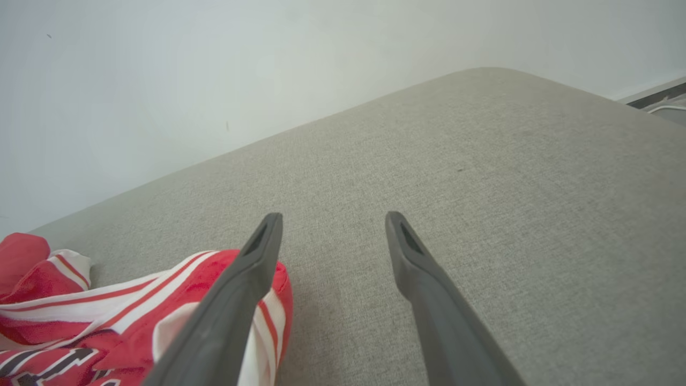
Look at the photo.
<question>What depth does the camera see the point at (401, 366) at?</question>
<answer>It's 12.7 cm away.</answer>
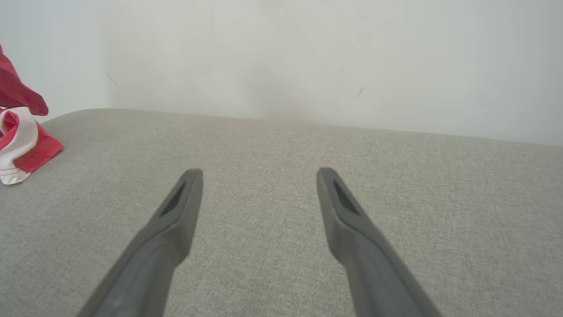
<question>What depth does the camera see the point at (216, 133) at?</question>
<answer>It's 36.5 cm away.</answer>
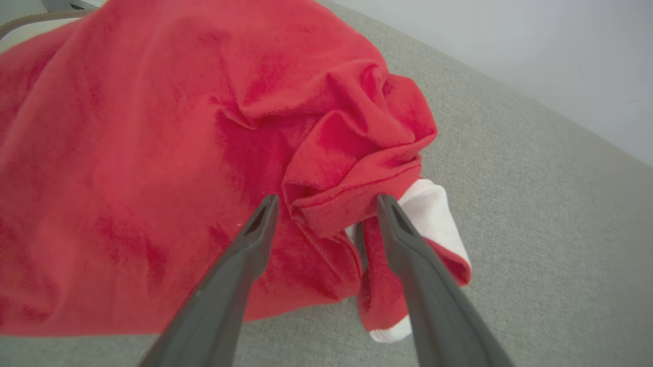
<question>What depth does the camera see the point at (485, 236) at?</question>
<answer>It's 16.1 cm away.</answer>
